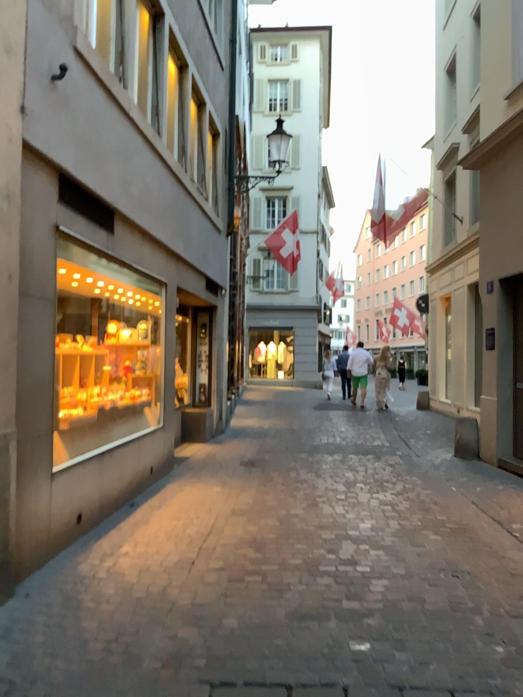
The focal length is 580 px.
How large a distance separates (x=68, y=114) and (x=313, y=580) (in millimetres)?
3389

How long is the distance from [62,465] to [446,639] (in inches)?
102

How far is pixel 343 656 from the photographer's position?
265 cm

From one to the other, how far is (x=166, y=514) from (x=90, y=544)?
91cm

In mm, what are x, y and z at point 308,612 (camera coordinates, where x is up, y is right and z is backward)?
(-1444, 252, -3098)

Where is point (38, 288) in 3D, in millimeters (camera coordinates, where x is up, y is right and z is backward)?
(299, -1271, -3334)

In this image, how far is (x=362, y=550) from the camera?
4078 millimetres

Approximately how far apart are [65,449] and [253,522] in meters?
1.60

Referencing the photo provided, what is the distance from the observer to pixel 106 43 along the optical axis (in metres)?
4.53

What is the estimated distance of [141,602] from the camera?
3.20 metres

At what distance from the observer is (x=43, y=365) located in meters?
3.36

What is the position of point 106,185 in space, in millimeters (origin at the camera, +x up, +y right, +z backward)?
(1228, -1215, -4594)

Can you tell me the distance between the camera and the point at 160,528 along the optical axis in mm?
4469

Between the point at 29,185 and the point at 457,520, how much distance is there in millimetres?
4060

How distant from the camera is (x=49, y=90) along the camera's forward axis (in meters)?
3.59

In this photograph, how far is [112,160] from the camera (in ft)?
15.4

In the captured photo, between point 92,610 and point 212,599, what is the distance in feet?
2.13

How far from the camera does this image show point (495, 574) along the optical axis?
369 centimetres
